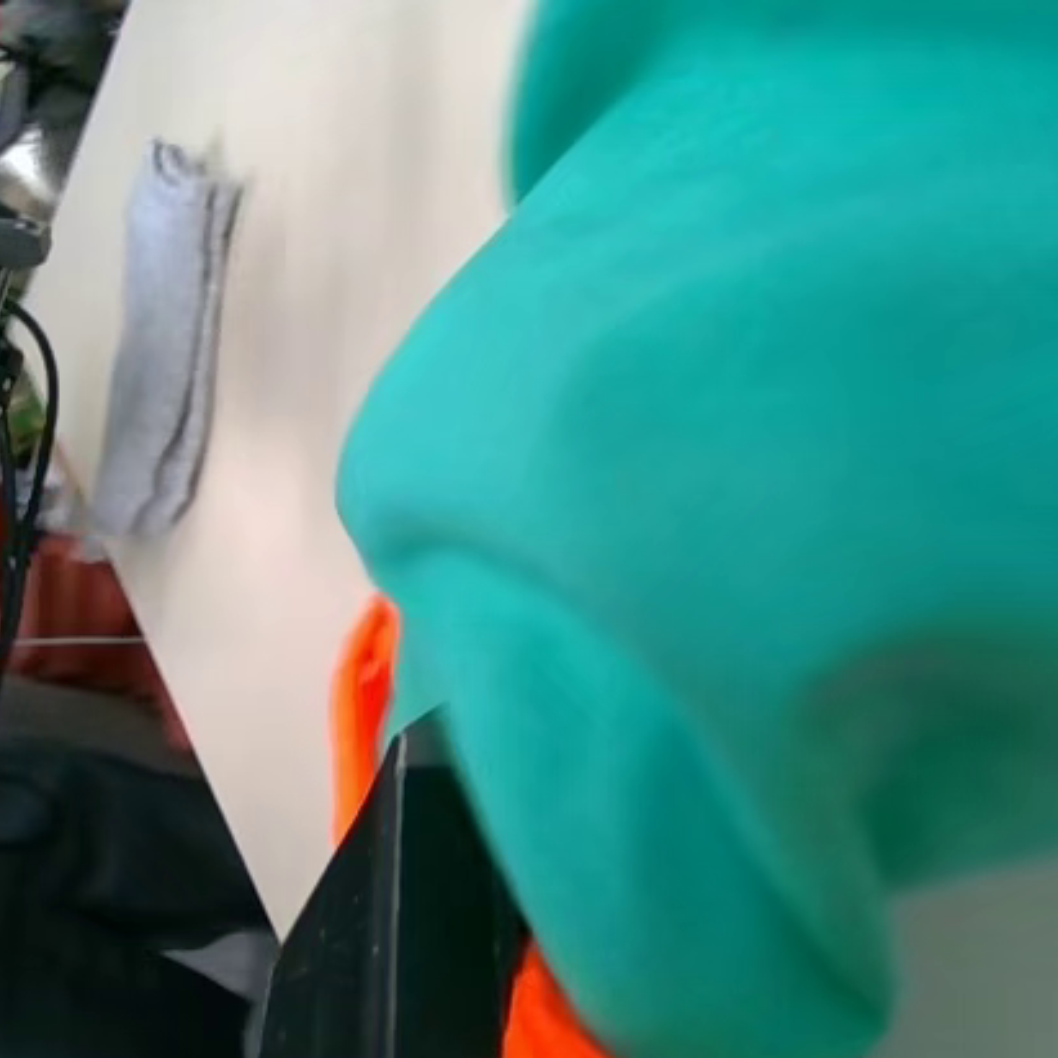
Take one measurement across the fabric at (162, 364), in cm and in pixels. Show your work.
Real size ~ 19.2 cm
Edges: (141, 535), (190, 154)
Size in pixels = sqrt((190 - 141)**2 + (535 - 154)**2) = 384 px
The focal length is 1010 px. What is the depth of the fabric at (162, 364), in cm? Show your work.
Distance = focal length * real size / size in pixels = 1010 * 19.2 / 384 = 50.5 cm
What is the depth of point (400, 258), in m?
0.34
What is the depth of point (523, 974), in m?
0.06
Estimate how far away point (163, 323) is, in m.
0.48
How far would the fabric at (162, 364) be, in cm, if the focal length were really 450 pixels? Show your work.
Distance = focal length * real size / size in pixels = 450 * 19.2 / 384 = 22.5 cm
